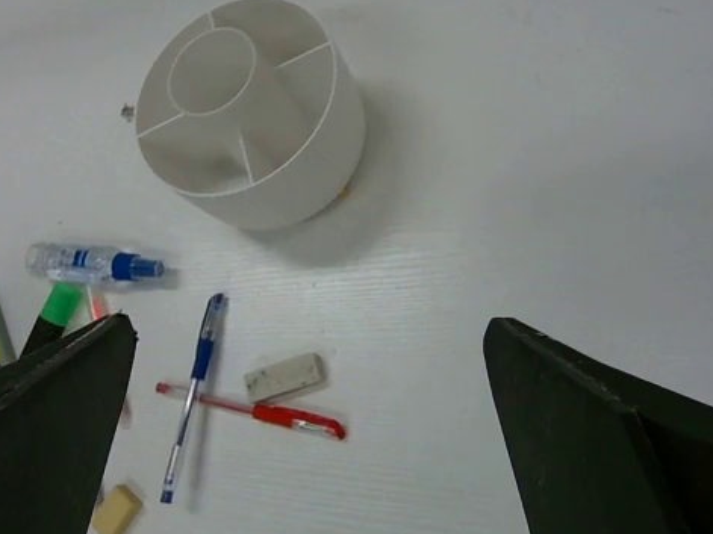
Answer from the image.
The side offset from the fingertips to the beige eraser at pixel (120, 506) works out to 131mm left.
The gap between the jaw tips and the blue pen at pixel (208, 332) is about 300mm.
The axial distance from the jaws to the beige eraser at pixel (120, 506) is 53mm.
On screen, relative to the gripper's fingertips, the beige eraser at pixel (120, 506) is lower.
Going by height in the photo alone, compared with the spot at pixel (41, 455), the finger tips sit higher.
